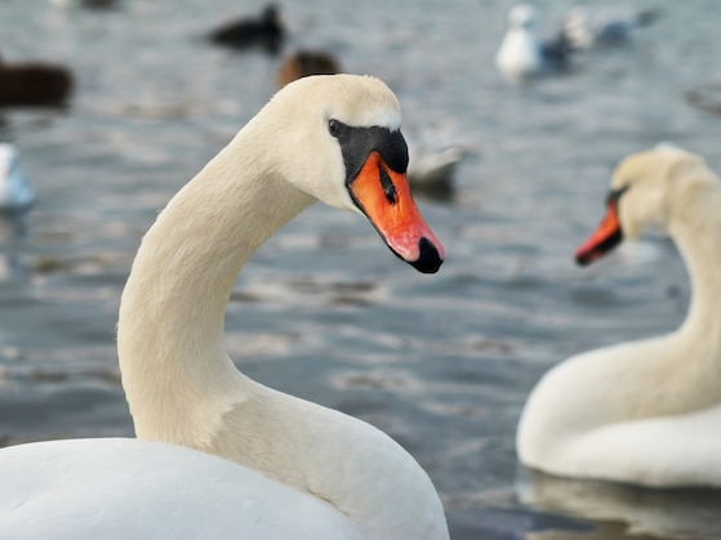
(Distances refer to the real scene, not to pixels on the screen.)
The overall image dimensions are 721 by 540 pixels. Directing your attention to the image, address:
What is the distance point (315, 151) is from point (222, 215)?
0.99ft

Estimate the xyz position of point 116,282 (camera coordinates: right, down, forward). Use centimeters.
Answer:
(-149, 8, 906)

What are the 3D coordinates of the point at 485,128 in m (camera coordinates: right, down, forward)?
(1.20, -1.36, 14.20)

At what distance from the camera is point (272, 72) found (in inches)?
731

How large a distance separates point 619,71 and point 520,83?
62.3 inches

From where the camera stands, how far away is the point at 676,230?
20.6ft

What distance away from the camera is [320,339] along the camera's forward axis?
8.04 m

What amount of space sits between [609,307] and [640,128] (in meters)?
5.49

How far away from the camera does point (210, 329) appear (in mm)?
3553

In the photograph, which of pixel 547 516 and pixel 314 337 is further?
pixel 314 337

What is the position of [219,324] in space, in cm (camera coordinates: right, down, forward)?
(-34, 13, 358)

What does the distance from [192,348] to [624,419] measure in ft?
10.1

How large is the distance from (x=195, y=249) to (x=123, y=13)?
1906cm

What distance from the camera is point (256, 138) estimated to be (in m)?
3.44

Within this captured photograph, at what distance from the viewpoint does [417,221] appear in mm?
3174

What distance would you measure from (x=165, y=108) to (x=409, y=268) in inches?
241

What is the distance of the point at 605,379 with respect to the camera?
617 cm

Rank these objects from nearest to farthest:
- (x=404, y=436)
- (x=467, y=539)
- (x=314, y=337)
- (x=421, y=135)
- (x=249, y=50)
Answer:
(x=467, y=539) < (x=404, y=436) < (x=314, y=337) < (x=421, y=135) < (x=249, y=50)

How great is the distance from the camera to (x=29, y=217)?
1091cm

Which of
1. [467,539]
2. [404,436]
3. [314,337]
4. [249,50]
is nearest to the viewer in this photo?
[467,539]

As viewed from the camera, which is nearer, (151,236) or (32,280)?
(151,236)

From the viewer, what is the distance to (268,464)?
3.54 metres

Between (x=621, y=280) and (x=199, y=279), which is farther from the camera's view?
(x=621, y=280)
